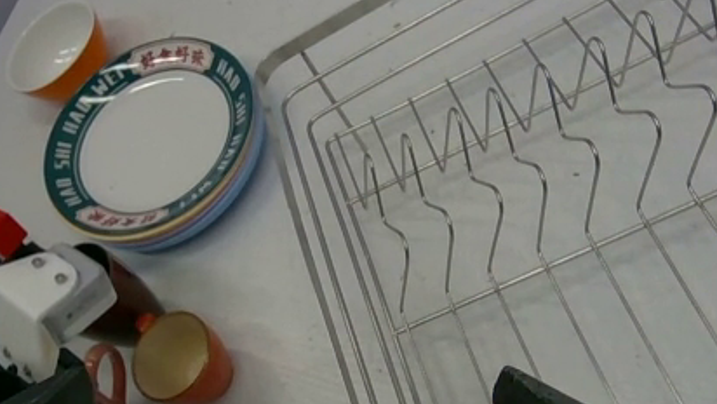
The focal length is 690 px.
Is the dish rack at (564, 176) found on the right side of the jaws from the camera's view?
Yes

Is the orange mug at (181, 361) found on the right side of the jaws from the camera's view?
No

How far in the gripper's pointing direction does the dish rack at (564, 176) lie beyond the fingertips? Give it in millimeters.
About 253 millimeters

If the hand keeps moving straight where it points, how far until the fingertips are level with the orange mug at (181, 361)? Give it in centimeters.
About 16.8 centimeters

